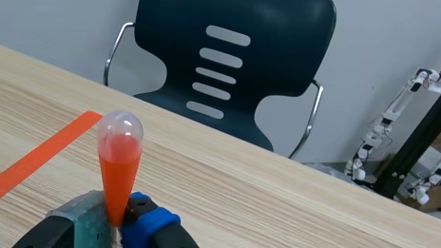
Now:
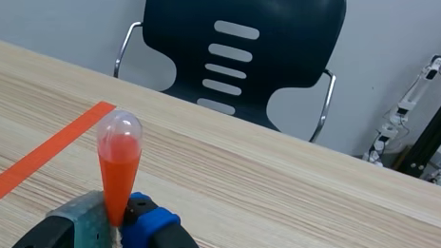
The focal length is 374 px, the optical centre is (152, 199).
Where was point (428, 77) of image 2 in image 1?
[412, 89]
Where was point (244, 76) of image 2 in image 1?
[234, 81]
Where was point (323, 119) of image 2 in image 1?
[309, 128]
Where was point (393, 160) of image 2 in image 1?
[375, 167]
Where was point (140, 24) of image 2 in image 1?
[132, 24]
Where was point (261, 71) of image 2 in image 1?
[251, 78]
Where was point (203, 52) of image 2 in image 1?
[194, 56]
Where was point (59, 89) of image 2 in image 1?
[46, 96]
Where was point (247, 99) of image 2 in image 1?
[236, 104]
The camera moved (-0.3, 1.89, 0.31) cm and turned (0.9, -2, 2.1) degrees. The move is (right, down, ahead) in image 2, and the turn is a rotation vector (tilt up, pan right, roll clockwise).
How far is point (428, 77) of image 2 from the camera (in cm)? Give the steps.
In image 1: (412, 89)
Lens distortion: too large to triangulate
Estimated depth ≈ 126.0 cm
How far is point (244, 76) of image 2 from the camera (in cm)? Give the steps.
In image 1: (234, 81)
Lens distortion: small
Without the rotation = (234, 81) rotated by (-0.9, 2, -2.1) degrees = (243, 83)
Parallax in y = 83 − 76 = 7 px, too small to triangulate
Estimated depth ≈ 93.7 cm
